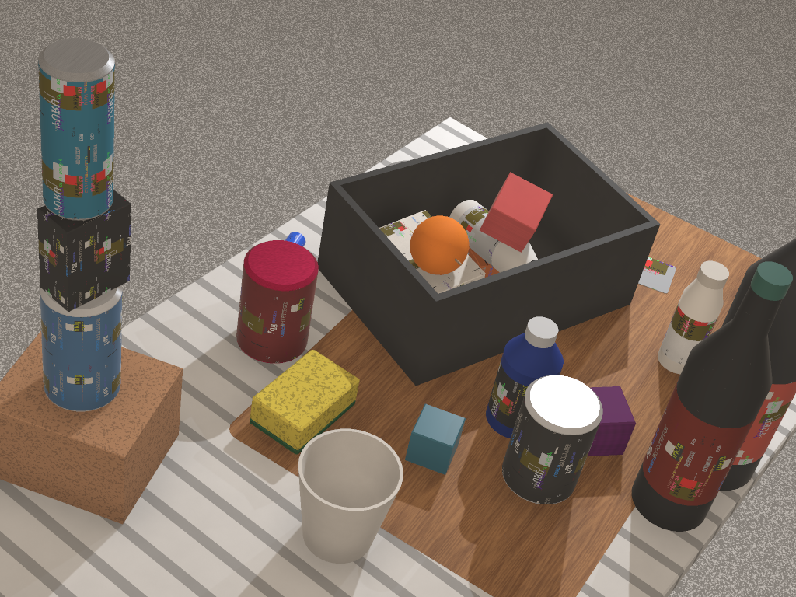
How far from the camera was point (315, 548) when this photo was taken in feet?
3.82

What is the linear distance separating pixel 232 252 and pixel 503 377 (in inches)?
64.76

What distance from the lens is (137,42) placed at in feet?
11.12

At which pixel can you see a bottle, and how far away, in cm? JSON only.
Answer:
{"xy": [522, 371], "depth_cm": 125.5}

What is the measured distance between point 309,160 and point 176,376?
199.2 cm

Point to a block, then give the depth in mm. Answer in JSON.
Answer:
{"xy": [434, 438], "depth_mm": 1242}

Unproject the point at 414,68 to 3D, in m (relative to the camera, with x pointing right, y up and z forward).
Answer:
(0.045, 0.617, 3.504)

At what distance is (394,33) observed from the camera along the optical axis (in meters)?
3.62

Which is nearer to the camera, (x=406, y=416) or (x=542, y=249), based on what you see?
(x=406, y=416)

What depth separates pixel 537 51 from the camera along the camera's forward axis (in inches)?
144.25

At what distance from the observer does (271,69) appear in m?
3.39

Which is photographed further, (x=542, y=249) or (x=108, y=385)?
(x=542, y=249)

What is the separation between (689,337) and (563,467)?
25.7cm

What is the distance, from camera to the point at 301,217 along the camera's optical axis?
4.985 ft

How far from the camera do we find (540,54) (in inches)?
143.87

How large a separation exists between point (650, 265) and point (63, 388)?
74.1cm

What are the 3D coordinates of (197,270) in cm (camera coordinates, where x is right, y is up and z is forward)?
(-42.6, 5.9, 278.5)

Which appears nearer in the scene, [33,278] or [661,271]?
[661,271]

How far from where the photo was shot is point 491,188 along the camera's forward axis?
1535 millimetres
